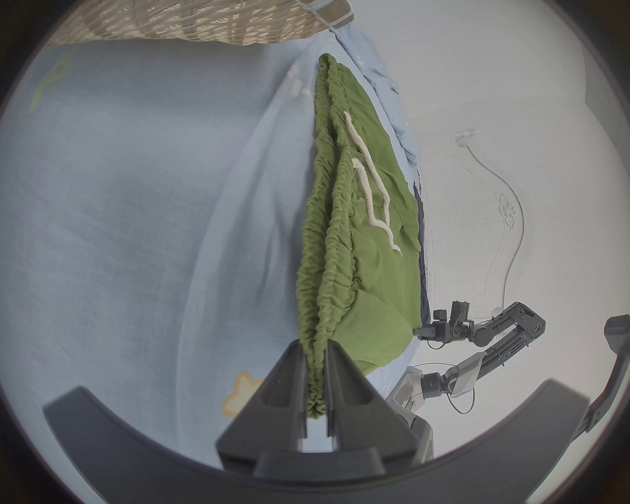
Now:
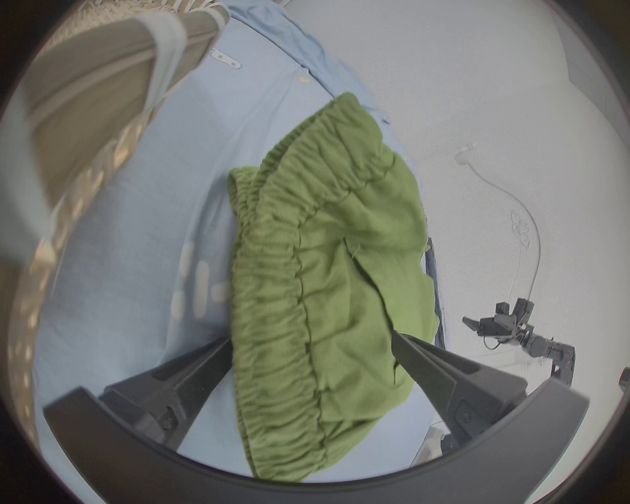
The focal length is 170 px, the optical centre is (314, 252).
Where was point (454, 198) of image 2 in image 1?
[449, 174]
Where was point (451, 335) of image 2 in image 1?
[431, 294]
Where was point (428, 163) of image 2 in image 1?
[430, 140]
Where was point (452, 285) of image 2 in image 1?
[437, 249]
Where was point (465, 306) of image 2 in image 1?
[447, 269]
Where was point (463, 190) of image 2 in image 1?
[458, 168]
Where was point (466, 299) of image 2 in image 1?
[448, 263]
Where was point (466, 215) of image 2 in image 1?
[458, 190]
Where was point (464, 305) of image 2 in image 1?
[446, 268]
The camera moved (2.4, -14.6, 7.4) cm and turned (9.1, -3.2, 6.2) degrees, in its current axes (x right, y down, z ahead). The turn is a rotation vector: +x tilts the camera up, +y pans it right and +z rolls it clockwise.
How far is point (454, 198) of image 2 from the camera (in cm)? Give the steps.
Match in image 1: (449, 174)
Lens distortion: too large to triangulate
Estimated depth ≈ 88.0 cm
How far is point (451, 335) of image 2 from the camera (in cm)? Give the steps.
Match in image 1: (431, 294)
Lens distortion: too large to triangulate
Estimated depth ≈ 70.4 cm
